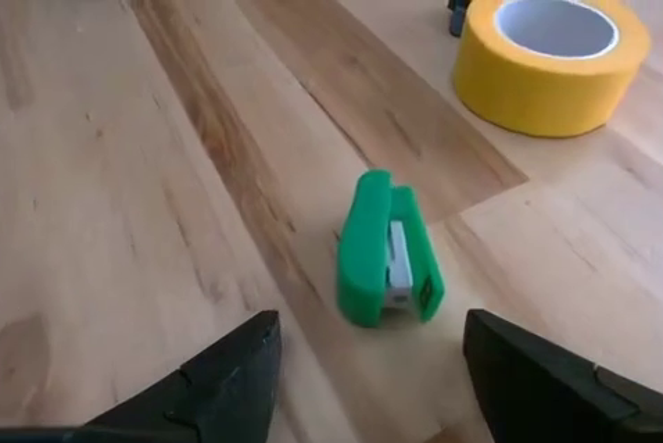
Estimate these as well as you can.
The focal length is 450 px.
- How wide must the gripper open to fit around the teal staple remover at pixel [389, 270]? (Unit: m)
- 0.023m
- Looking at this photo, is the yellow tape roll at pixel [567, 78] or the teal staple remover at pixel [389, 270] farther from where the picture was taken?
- The yellow tape roll
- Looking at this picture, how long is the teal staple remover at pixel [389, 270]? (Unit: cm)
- 3.5cm
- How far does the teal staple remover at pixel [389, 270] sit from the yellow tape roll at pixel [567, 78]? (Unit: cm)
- 8.8cm
